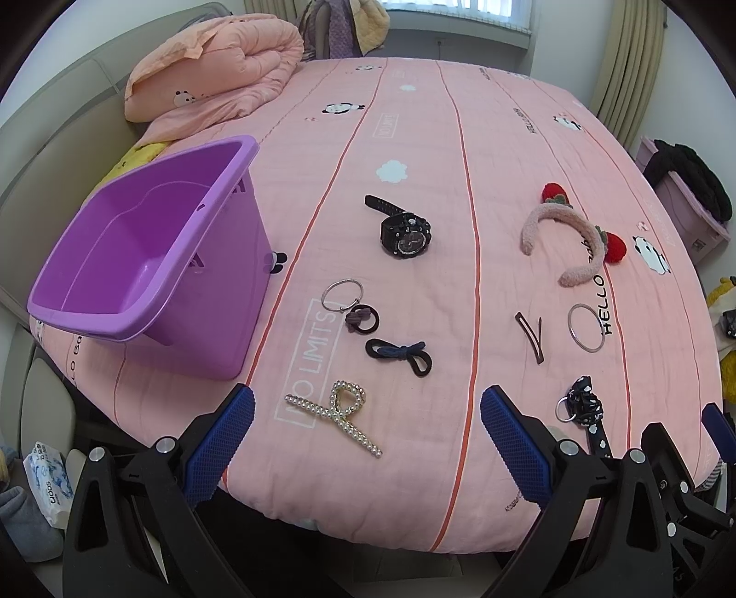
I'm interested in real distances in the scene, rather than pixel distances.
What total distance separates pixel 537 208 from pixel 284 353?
440 millimetres

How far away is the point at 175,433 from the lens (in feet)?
0.885

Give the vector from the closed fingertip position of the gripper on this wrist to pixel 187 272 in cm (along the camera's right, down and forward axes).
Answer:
(-13.9, -6.2, 5.4)

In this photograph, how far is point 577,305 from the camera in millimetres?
322

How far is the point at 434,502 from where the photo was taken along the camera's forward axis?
0.228 metres

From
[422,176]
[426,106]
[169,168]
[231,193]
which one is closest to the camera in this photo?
[231,193]

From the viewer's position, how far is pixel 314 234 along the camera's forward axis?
412mm

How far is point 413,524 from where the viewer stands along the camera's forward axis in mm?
219

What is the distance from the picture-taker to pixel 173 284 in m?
0.158

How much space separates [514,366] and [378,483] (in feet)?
0.653

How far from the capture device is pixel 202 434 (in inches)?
2.82

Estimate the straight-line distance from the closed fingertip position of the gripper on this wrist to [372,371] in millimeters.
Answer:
175

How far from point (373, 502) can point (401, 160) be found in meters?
0.560

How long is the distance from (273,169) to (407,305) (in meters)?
0.429

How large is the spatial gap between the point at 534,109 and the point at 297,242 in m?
0.948

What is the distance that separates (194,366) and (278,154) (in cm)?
51.2

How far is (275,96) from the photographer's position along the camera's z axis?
82.5 centimetres

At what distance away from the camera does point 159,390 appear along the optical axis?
0.297m

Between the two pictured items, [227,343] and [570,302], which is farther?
[570,302]

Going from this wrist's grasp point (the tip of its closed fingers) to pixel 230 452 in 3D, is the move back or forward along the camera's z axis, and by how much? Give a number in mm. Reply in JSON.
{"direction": "back", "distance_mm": 47}

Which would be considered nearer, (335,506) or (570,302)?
(335,506)

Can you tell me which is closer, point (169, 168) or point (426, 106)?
point (169, 168)

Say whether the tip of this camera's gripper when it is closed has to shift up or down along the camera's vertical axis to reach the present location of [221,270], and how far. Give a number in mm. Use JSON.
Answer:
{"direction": "up", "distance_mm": 70}

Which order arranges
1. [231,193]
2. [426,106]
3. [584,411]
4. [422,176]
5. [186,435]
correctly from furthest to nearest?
1. [426,106]
2. [422,176]
3. [584,411]
4. [231,193]
5. [186,435]

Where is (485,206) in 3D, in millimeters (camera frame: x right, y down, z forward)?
(198, -171, 425)

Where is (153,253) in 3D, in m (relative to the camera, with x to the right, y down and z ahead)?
(-0.404, -0.102, 0.410)

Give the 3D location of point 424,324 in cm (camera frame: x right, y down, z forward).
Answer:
(6.6, 2.0, 32.7)
